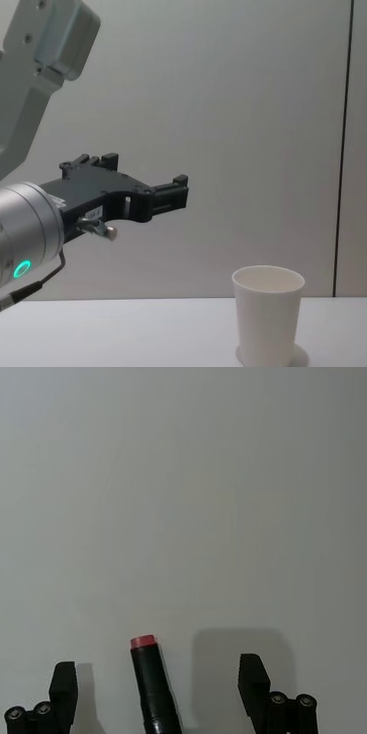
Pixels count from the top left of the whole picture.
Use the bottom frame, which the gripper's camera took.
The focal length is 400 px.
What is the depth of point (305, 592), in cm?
23.6
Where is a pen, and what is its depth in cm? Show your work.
Location: (152, 689)
Edge pixels: (140, 698), (171, 691)
Apparent size = √((171 − 140)² + (698 − 691)²) = 32 px
Physical size ≈ 1.5 cm
Distance = focal length × physical size ÷ apparent size = 400 × 1.5 ÷ 32 = 18.8 cm
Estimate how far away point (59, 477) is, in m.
0.241
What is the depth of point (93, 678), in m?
0.201
